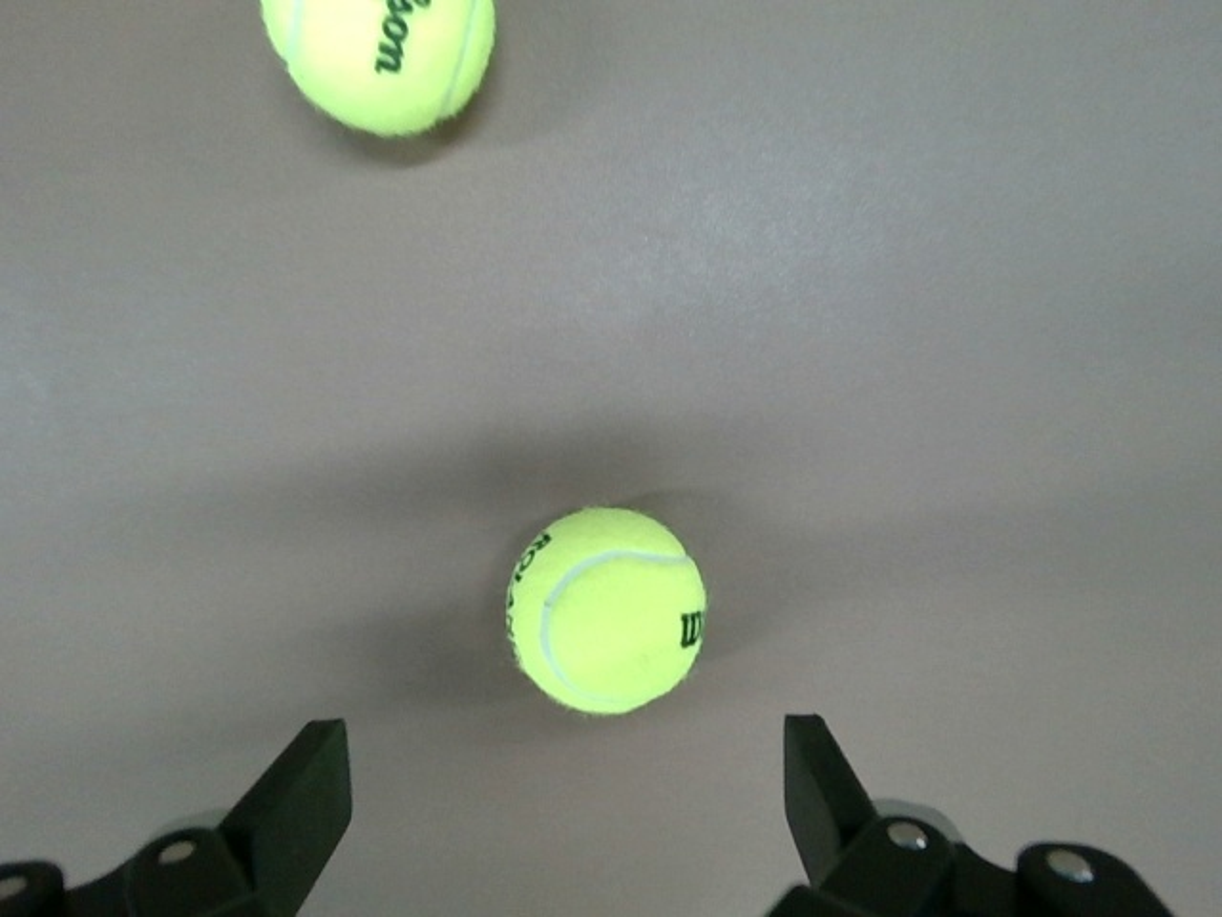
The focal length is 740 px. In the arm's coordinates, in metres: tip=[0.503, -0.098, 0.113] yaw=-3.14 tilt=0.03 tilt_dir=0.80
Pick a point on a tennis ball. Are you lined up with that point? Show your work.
Tennis ball: at (604, 602)
Where the gripper would land: (581, 629)
Offset right in the picture ≈ 0.007 m
Offset up in the picture ≈ 0.008 m
Picture right, in the arm's axes = (cos(yaw), sin(yaw)) = (cos(-3.14), sin(-3.14)) = (-1.000, -0.002)
Picture up, in the arm's axes = (-sin(yaw), cos(yaw)) = (0.002, -1.000)
Move = offset right × picture right + offset up × picture up = 0.007 × (-1.000, -0.002) + 0.008 × (0.002, -1.000) = (-0.007, -0.008) m
New position = tip + move = (0.503, -0.098) + (-0.007, -0.008) = (0.496, -0.106) m
Distance to move = √((-0.007)² + (-0.008)²) = 0.011 m
Lined up (within 0.02 m)? 0.011 < 0.02, so yes
